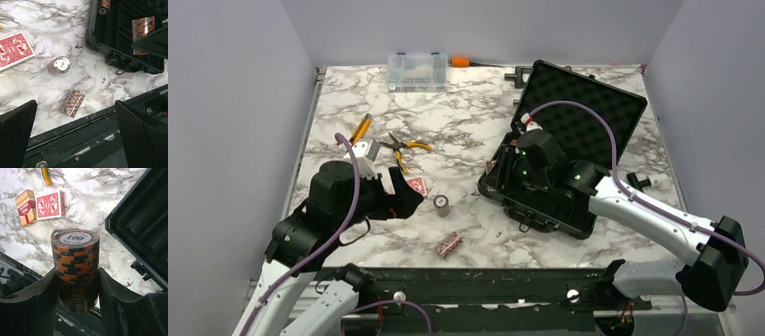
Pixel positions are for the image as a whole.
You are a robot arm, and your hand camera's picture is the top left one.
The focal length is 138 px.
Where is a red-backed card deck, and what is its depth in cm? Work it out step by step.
Pixel: (10, 50)
Edges: (3, 36), (15, 64)
Span in pixels = sqrt((15 - 3)^2 + (64 - 36)^2) = 30 px
Physical span: about 6.7 cm
Distance = focal length * physical span / span in pixels = 138 * 6.7 / 30 = 30.8 cm
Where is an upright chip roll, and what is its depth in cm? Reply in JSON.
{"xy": [58, 65], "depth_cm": 31.4}
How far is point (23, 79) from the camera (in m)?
0.340
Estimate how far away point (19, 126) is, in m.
0.106
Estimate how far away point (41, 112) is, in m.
0.357
